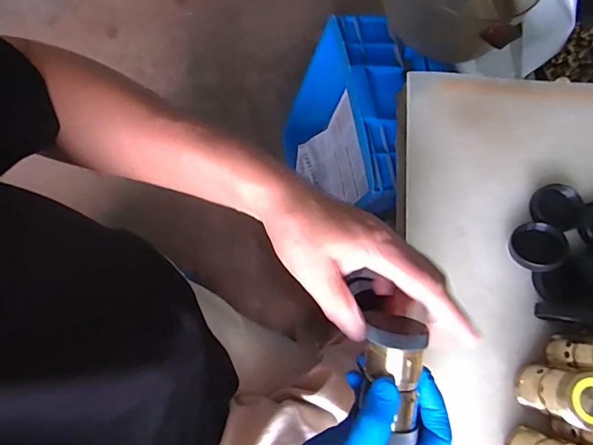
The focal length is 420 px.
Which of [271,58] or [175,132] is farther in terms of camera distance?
[271,58]

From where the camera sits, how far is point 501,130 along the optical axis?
1.400ft

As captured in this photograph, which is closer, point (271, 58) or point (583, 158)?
point (583, 158)

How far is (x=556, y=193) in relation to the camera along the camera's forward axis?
410mm

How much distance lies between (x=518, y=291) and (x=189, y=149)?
1.034 feet

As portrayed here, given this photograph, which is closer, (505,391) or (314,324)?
(505,391)

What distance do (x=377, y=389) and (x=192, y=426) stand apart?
21.6cm

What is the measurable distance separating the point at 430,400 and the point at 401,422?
28 mm

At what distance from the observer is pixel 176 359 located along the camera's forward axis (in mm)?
392

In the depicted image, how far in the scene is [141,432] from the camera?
33.7cm

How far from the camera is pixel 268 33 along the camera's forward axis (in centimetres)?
133.3

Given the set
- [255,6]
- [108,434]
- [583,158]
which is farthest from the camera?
[255,6]

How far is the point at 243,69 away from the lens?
136.5 centimetres

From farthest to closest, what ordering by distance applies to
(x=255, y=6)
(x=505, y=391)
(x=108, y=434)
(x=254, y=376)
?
(x=255, y=6), (x=254, y=376), (x=505, y=391), (x=108, y=434)

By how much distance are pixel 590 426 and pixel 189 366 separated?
33.4 centimetres

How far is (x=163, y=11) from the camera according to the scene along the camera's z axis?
1.40 m

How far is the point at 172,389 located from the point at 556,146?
0.43 metres

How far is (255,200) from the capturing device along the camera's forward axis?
295 mm

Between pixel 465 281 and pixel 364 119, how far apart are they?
372mm

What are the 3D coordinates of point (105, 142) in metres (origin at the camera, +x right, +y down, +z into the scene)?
(-0.144, -0.060, 0.311)

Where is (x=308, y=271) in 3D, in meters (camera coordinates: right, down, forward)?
(0.008, 0.034, 0.293)

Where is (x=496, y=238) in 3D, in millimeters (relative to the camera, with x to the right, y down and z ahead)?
(185, 14, 402)

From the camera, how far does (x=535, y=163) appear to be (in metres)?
0.42
